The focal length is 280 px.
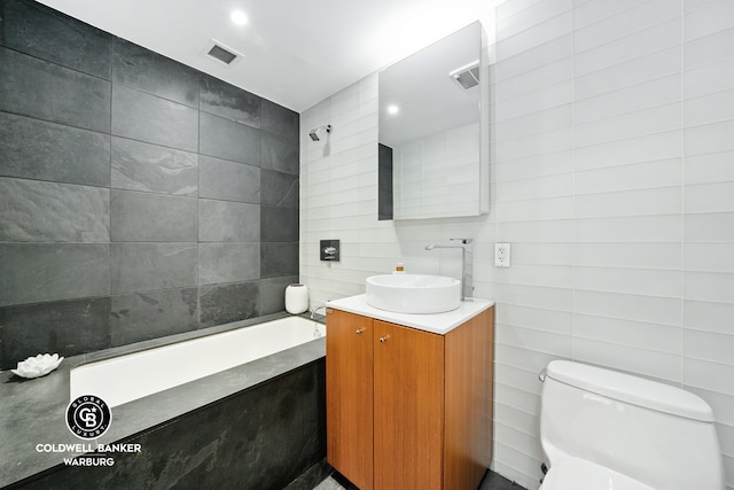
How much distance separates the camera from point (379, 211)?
2037 millimetres

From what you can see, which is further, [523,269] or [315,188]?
[315,188]

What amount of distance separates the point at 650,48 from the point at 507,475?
6.78 ft

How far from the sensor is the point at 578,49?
4.13ft

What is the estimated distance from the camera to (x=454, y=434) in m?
1.15

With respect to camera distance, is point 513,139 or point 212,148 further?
point 212,148

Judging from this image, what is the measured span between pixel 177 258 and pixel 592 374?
2.46 meters

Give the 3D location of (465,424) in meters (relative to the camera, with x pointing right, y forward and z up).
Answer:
(0.44, 1.23, -0.79)

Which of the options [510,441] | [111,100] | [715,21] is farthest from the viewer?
[111,100]

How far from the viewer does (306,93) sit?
2.36 metres

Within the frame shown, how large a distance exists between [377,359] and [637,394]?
955mm

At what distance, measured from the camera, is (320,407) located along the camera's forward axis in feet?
5.25

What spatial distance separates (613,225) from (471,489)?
1.38 m

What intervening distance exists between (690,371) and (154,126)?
3.06m

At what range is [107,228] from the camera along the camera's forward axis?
1693 mm

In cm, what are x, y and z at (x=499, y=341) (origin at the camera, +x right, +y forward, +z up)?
(71, 148, -52)

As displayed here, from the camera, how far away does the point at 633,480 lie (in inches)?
36.4

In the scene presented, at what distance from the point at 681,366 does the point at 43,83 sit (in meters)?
3.28

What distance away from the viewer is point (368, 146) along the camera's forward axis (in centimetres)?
212

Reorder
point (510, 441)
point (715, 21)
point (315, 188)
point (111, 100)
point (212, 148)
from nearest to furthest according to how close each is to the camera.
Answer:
point (715, 21), point (510, 441), point (111, 100), point (212, 148), point (315, 188)

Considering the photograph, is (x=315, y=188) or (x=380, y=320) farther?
(x=315, y=188)

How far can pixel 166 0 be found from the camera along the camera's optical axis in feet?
4.78

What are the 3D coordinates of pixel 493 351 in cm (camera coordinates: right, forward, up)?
(68, 149, -58)
